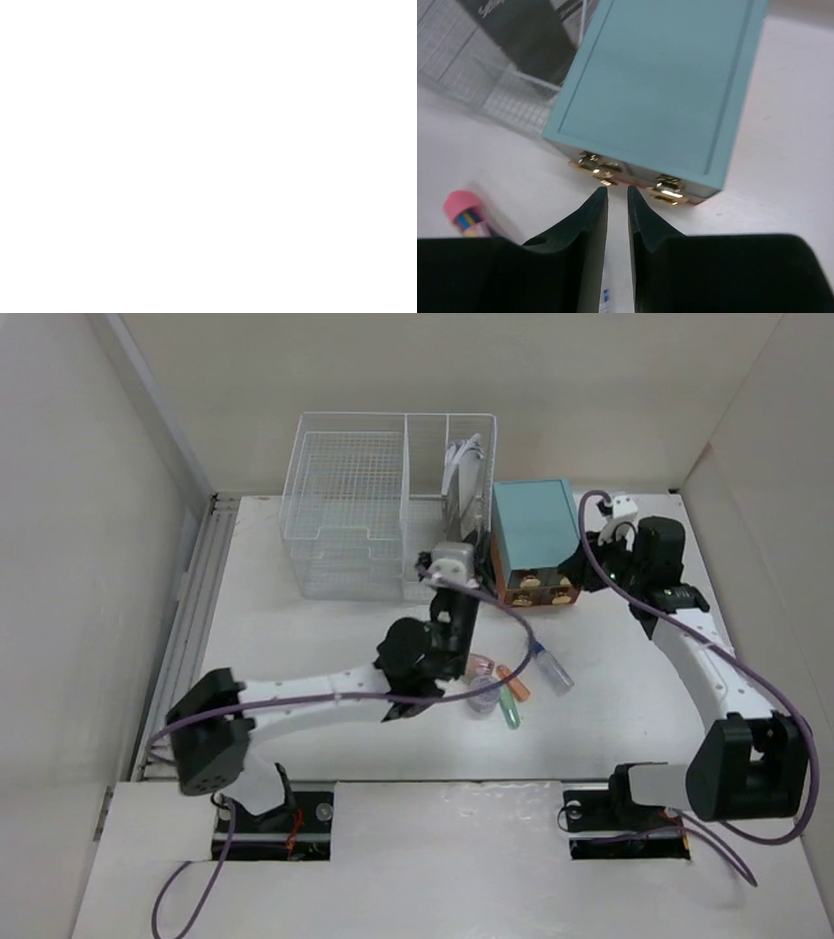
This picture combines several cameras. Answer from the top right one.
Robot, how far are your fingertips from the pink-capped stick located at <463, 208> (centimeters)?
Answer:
28.8 cm.
